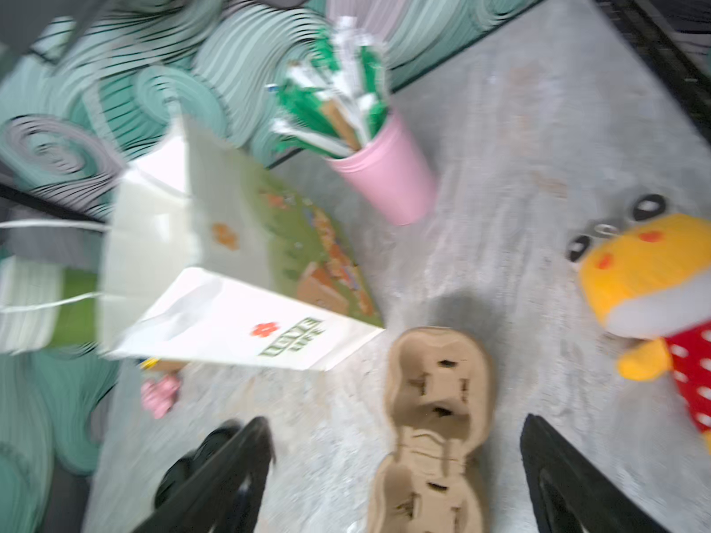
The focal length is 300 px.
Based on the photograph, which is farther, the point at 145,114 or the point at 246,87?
the point at 145,114

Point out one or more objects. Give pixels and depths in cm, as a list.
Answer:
- brown cup carrier (436, 392): 31.9 cm
- yellow plush (671, 285): 20.0 cm

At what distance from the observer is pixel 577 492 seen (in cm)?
5.7

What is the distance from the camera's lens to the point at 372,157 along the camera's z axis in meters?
0.336

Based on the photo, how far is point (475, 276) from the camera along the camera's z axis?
14.52 inches

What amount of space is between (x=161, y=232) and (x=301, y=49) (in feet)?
1.272

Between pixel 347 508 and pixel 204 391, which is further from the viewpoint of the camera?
pixel 204 391

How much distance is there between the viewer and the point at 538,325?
0.312 m

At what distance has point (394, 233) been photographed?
1.513 feet

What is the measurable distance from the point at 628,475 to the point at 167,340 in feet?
1.350

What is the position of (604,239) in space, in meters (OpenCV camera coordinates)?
(0.244, -0.025, 0.264)

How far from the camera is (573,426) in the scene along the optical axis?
269mm

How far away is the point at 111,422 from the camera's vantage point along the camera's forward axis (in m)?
0.732

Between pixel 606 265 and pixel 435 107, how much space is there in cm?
37.0

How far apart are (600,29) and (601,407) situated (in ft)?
1.519

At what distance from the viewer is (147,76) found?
0.578 meters

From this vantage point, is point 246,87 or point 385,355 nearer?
point 385,355

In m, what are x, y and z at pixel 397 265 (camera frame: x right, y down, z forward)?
(0.065, -0.002, 0.441)
